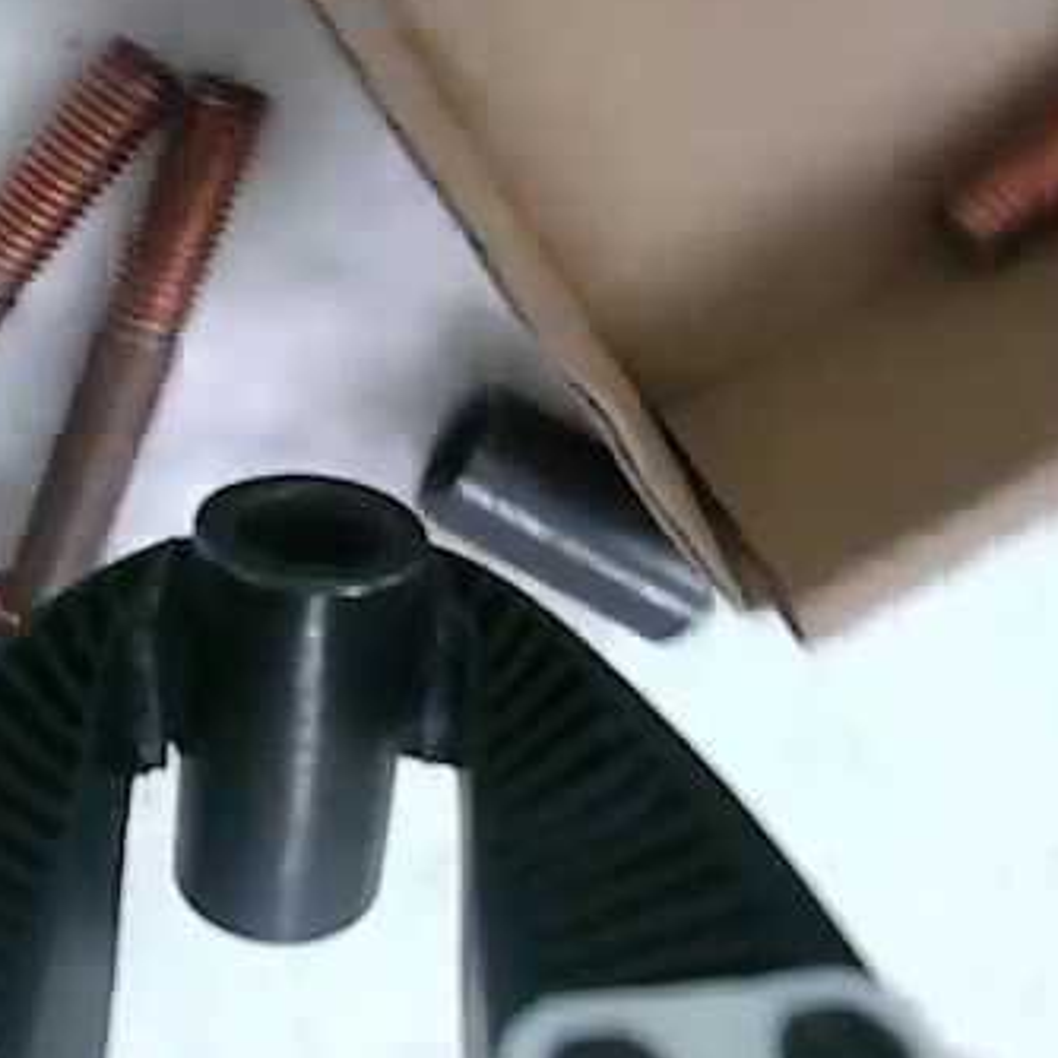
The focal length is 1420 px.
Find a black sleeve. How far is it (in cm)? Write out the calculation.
Pixel: (302, 749)
Edge pixels: (270, 943), (331, 478)
Span in pixels = √((331 − 270)² + (943 − 478)²) = 469 px
True span ≈ 4.2 cm
Distance = focal length × true span / span in pixels = 1420 × 4.2 / 469 = 12.7 cm
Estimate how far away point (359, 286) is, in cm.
16.7
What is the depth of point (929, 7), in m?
0.156
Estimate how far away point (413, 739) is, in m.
0.124
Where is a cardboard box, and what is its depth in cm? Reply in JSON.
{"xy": [590, 153], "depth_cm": 16.0}
